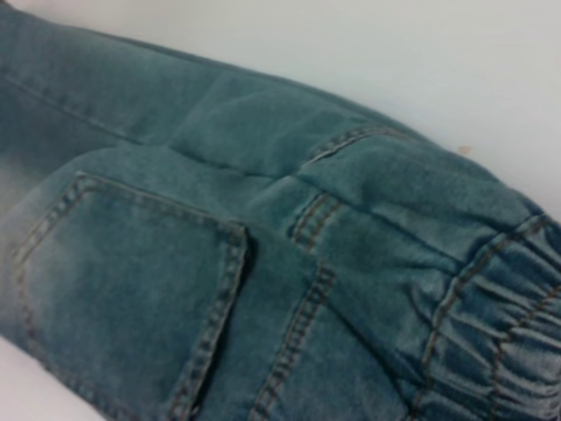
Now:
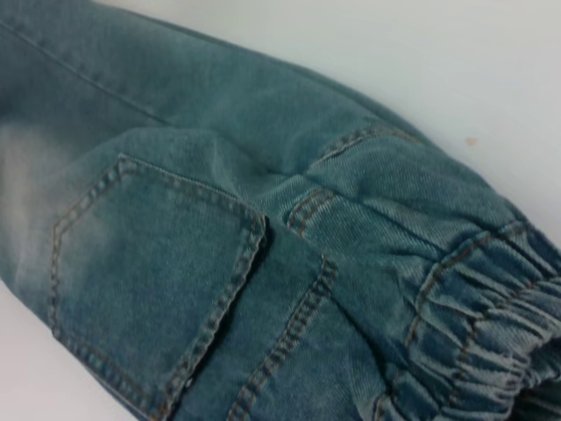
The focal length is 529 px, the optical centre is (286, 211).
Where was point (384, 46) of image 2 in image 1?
[369, 39]
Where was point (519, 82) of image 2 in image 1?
[516, 69]
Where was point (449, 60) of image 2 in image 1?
[439, 49]
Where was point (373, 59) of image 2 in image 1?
[359, 53]
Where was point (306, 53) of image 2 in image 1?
[286, 50]
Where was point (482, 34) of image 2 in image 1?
[473, 21]
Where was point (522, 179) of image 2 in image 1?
[527, 172]
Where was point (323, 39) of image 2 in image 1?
[304, 34]
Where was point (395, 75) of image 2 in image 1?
[383, 69]
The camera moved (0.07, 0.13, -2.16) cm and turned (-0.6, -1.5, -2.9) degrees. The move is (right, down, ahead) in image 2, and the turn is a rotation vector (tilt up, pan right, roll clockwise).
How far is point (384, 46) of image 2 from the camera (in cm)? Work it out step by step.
In image 1: (369, 39)
Lens distortion: small
Without the rotation = (369, 39) rotated by (0.6, 1.5, 2.9) degrees = (392, 37)
Disparity in y = 37 - 46 = -9 px, too small to triangulate
Depth by eye ~ 31.6 cm
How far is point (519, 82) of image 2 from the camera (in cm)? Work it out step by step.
In image 1: (516, 69)
Lens distortion: small
Without the rotation = (516, 69) rotated by (0.6, 1.5, 2.9) degrees = (540, 74)
Disparity in x = 540 - 519 = 21 px
Pixels from centre = 540 - 286 = 254 px
Depth = (focal length * move right - pixels from centre * move ahead) / disparity = (529 * 0.07 - 254 * (-2.16)) / 21 = (37.03 - (-548.64)) / 21 = 585.67 / 21 = 27.9 cm
